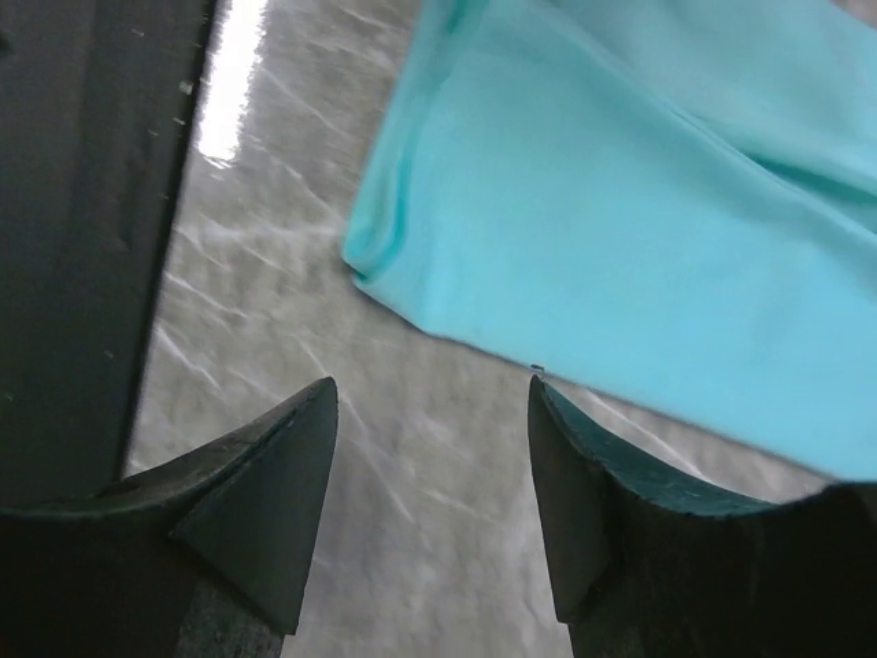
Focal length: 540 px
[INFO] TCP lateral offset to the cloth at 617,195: right: 0.080 meters
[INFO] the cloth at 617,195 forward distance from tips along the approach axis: 0.119 meters
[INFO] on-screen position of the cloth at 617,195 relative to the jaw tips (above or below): above
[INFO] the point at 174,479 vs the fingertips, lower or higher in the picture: lower
